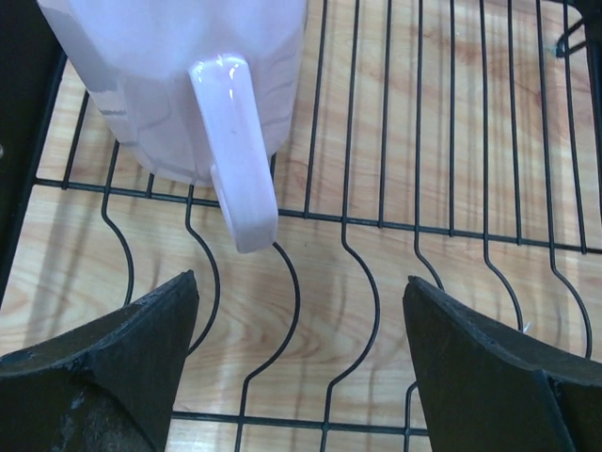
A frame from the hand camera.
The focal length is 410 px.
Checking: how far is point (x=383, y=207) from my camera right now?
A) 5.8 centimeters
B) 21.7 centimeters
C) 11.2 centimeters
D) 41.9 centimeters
B)
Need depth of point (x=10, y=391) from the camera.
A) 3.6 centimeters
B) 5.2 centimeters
B)
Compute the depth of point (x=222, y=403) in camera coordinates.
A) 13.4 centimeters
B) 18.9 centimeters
B)
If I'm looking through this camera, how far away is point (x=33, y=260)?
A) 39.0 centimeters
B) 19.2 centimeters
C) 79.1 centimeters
B)
